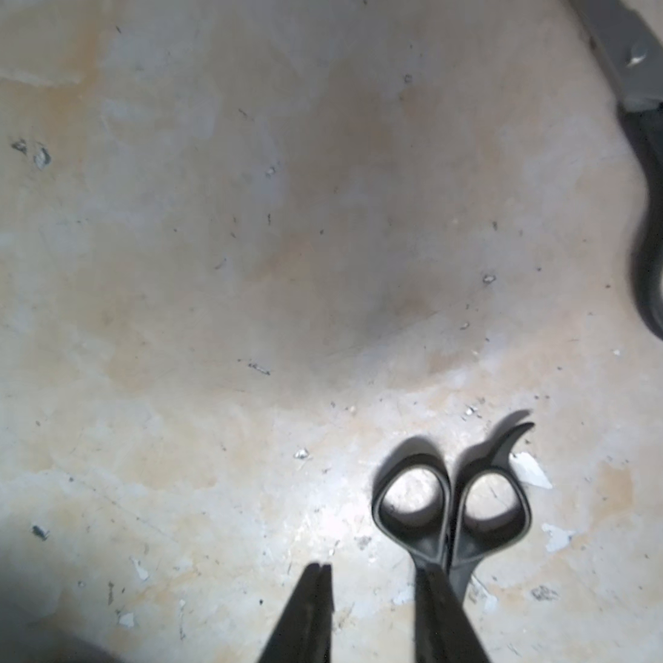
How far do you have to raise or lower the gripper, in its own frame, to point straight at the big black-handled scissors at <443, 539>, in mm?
down 30 millimetres

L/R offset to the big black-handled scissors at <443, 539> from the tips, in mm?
right 30 millimetres

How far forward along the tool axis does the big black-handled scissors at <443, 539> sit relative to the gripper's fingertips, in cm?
4.0 centimetres

